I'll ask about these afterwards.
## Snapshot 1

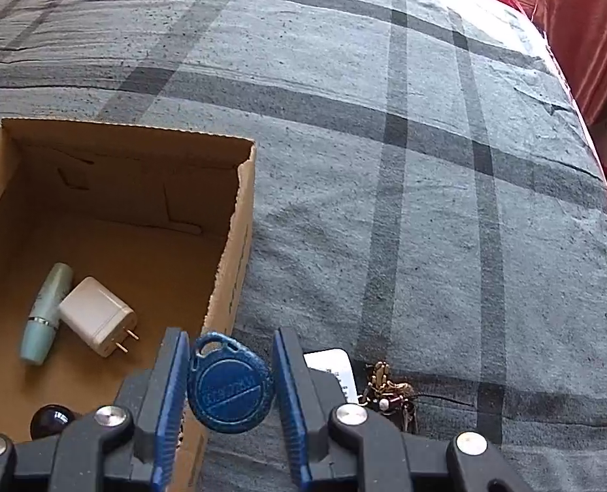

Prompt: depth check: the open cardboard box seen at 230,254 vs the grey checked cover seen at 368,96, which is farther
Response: grey checked cover

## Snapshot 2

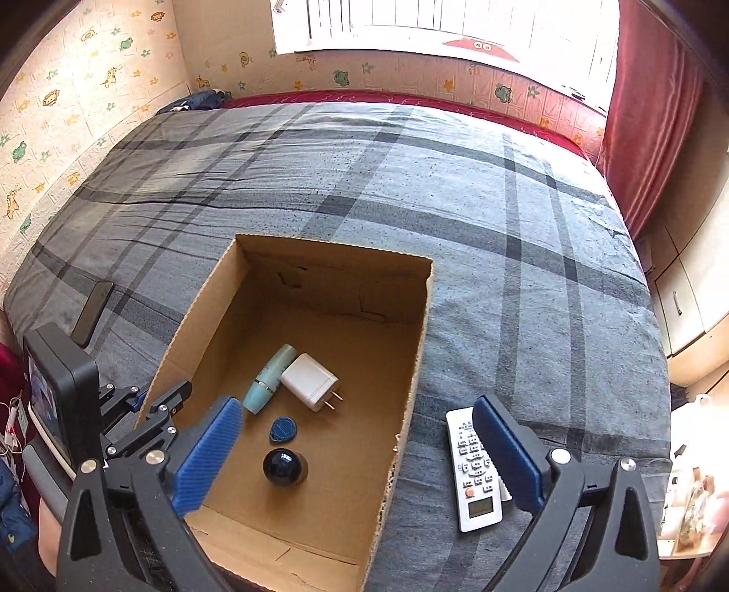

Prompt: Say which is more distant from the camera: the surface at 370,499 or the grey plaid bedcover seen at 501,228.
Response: grey plaid bedcover seen at 501,228

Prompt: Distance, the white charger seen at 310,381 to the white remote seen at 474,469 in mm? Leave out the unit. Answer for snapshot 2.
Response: 193

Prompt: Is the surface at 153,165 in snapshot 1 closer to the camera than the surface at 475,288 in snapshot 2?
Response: Yes.

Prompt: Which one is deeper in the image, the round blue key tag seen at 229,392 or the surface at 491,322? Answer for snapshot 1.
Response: surface at 491,322

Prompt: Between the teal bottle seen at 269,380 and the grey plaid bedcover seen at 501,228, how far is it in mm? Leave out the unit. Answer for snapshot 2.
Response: 429

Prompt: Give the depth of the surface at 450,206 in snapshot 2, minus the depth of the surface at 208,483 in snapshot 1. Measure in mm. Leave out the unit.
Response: 213

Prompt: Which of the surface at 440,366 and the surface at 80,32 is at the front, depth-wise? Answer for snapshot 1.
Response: surface at 440,366

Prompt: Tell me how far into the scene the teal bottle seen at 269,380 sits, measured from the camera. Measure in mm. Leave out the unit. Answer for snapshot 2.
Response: 285

